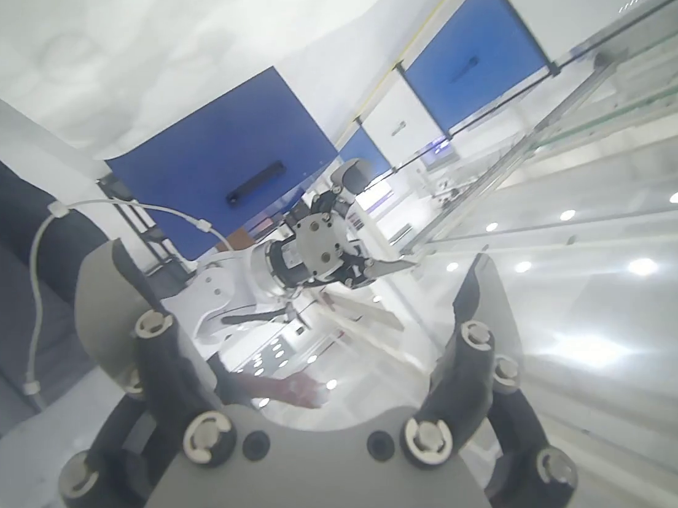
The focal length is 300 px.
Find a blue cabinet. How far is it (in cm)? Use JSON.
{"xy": [218, 165], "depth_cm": 56.4}
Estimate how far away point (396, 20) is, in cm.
258.3
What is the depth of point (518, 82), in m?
2.721
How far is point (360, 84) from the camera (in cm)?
366.7
